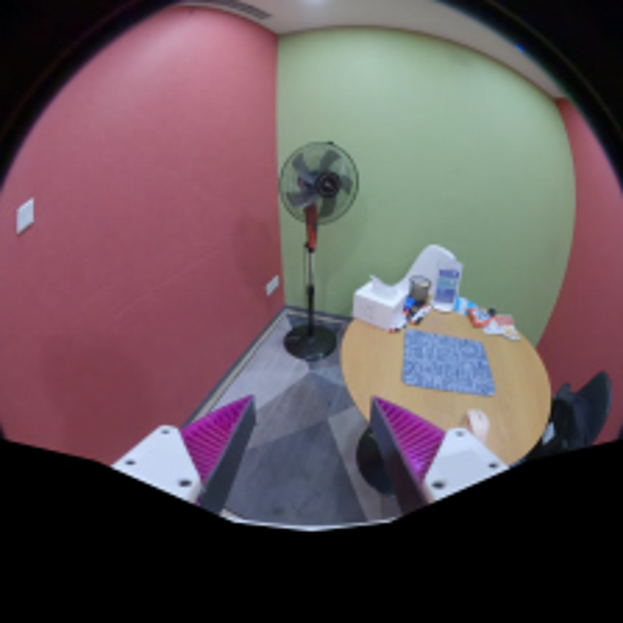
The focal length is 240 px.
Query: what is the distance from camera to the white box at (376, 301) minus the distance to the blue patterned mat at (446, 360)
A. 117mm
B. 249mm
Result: A.
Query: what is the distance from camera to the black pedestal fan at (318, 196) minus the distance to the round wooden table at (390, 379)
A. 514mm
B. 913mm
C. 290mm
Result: A.
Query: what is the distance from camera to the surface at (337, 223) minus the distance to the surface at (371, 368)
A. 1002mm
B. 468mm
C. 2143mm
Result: A.
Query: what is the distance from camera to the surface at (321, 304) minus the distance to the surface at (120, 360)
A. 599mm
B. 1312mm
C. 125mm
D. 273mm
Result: B.
